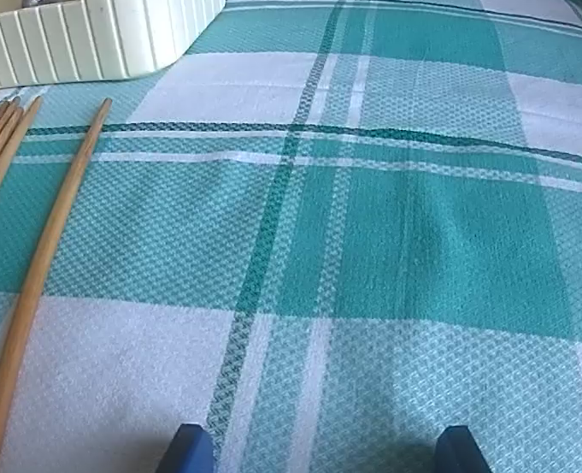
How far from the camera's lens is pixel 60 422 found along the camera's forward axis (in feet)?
0.417

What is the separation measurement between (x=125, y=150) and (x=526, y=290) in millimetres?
166

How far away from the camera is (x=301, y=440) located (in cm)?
12.2

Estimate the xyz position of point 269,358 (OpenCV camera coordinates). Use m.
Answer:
(-0.006, 0.033, 0.140)

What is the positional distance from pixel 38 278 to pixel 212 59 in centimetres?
16.2

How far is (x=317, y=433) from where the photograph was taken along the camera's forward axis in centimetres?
12.3

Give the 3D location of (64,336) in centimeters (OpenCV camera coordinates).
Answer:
(-6.9, 2.9, 14.7)

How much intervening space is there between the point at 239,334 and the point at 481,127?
144 millimetres

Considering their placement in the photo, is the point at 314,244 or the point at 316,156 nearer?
the point at 314,244

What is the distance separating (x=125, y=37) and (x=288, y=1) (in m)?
0.138

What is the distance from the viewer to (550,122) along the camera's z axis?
0.734 ft

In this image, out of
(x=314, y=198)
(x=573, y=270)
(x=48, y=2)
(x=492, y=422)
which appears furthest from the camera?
(x=48, y=2)

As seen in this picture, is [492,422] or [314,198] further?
[314,198]

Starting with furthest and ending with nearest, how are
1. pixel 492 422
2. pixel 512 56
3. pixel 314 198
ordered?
pixel 512 56 > pixel 314 198 > pixel 492 422

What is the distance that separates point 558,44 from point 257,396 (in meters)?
0.296

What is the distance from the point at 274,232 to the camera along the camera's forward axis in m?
0.175

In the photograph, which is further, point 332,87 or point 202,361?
point 332,87

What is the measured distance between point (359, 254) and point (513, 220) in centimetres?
5.9

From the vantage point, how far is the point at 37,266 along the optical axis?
6.53 inches

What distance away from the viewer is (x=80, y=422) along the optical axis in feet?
0.417

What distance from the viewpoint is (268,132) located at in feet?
0.711

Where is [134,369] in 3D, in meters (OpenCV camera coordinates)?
(-0.044, 0.036, 0.139)

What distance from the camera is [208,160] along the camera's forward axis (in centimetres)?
20.6
